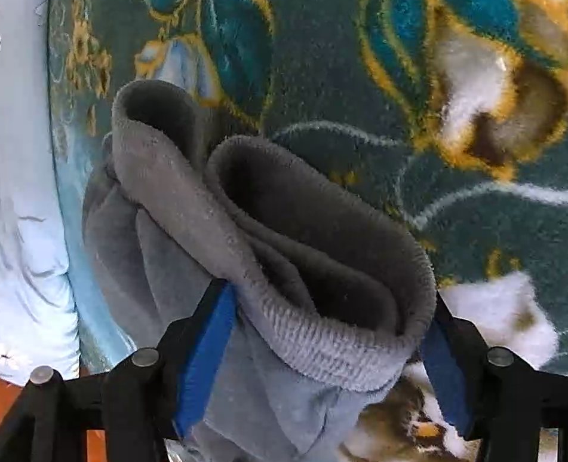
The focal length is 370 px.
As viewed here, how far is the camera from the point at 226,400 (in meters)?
0.139

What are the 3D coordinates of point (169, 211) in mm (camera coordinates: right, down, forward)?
(-41, -6, 126)

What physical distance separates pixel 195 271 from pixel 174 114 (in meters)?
0.061

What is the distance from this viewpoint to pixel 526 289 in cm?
8.6

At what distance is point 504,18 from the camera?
0.205 feet

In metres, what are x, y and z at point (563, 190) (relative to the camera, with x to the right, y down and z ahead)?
(0.067, -0.008, 0.069)

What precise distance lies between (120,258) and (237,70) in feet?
0.310

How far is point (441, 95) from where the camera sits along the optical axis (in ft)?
0.271

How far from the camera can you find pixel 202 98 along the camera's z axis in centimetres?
14.7

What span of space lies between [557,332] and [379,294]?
0.057 m

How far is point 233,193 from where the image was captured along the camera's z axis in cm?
13.2

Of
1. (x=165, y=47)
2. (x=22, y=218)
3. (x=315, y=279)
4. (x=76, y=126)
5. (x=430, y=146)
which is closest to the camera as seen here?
(x=430, y=146)

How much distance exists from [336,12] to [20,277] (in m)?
0.773

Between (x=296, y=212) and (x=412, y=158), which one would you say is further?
(x=296, y=212)

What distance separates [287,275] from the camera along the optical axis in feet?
0.368

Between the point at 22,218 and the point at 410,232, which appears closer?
the point at 410,232

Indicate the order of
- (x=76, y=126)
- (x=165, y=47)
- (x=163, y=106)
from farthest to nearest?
(x=76, y=126) > (x=165, y=47) > (x=163, y=106)

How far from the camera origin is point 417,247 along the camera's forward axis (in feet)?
0.333

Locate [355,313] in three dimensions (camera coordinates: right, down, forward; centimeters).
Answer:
(2.2, 2.6, 11.0)

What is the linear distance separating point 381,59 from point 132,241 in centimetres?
12.2

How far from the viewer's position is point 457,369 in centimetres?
7.5

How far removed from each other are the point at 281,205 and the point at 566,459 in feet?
0.375
